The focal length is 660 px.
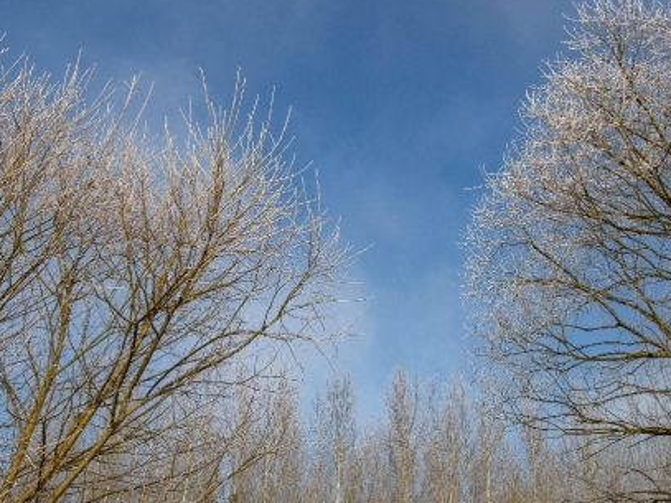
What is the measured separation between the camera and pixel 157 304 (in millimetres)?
3634

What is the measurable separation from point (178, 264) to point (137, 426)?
3.09 feet

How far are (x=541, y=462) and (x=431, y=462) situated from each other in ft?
13.3

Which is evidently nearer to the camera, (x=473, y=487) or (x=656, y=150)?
(x=656, y=150)

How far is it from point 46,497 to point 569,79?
4491 millimetres

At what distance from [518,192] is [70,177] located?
322 cm

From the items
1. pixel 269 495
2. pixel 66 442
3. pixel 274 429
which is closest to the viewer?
pixel 66 442

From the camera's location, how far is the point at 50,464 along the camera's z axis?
3389 millimetres

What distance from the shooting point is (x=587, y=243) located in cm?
494

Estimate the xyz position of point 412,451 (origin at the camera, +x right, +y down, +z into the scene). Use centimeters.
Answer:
(293, 745, 2456)

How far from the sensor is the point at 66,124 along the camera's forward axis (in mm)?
4279

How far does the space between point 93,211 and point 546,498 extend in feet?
72.7

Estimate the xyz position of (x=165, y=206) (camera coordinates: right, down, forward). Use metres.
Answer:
(-0.96, -0.25, 3.85)

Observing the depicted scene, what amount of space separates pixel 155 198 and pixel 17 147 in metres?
0.79

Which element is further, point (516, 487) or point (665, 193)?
point (516, 487)

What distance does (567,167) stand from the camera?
4.90 m

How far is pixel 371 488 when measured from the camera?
1064 inches

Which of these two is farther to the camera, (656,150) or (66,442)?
(656,150)

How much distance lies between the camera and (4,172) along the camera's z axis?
149 inches

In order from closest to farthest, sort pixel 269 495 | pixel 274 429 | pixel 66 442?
1. pixel 66 442
2. pixel 274 429
3. pixel 269 495

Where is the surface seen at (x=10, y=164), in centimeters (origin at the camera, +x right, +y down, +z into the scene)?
(-174, -47, 370)

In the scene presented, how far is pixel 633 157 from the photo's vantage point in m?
4.58

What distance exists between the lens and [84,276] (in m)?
4.08
